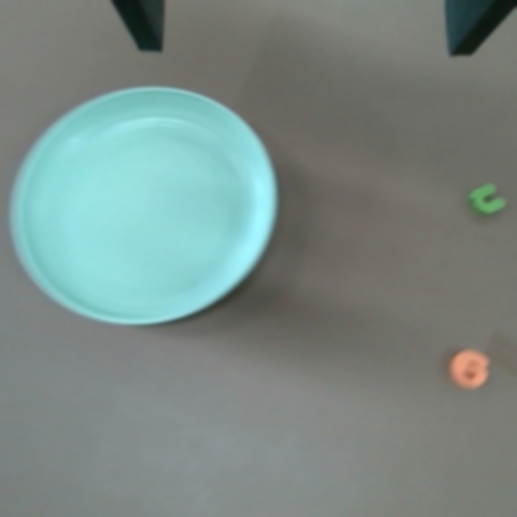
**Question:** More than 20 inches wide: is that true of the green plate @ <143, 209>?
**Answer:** nope

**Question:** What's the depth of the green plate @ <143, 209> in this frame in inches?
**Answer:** 15.3

